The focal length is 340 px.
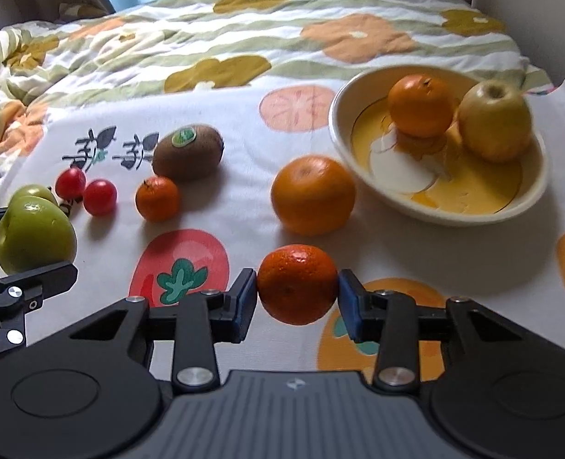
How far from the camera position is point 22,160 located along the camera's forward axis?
1.088 feet

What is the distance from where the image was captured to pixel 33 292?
0.407 feet

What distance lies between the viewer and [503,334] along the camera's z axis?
2.82 inches

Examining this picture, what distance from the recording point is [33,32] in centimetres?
97.0

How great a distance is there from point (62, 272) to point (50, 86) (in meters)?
1.022

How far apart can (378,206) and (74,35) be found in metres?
1.263

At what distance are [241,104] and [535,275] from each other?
1.054 feet

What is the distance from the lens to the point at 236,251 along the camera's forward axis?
0.247m

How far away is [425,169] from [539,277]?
0.429ft

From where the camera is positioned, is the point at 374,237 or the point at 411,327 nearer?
the point at 411,327

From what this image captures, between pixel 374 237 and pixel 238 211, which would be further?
pixel 238 211

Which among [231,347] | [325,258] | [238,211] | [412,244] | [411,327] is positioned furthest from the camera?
[238,211]

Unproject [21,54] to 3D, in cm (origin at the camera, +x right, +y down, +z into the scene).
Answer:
(-98.7, -61.7, 87.1)

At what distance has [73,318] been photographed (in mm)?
225

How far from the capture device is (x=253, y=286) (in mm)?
130

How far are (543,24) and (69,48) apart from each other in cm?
156.1

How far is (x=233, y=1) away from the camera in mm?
958

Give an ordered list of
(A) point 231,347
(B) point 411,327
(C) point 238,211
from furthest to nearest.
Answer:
1. (C) point 238,211
2. (A) point 231,347
3. (B) point 411,327

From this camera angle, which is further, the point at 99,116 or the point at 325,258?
the point at 99,116

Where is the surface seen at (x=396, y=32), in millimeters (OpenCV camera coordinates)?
(298, -511, 754)

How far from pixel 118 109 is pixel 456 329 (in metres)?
0.421

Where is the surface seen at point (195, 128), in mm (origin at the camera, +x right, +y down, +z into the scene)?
(-73, -84, 273)

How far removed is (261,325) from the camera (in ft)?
0.706
